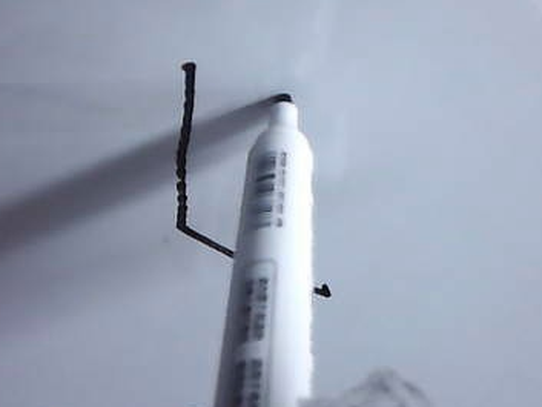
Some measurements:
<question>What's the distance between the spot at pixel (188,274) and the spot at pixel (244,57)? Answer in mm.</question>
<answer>approximately 76 millimeters</answer>
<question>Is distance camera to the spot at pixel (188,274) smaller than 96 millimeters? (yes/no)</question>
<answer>no</answer>
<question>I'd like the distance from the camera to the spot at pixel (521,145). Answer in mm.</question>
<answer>approximately 179 millimeters</answer>
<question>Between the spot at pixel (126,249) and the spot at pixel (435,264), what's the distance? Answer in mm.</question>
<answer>approximately 92 millimeters</answer>
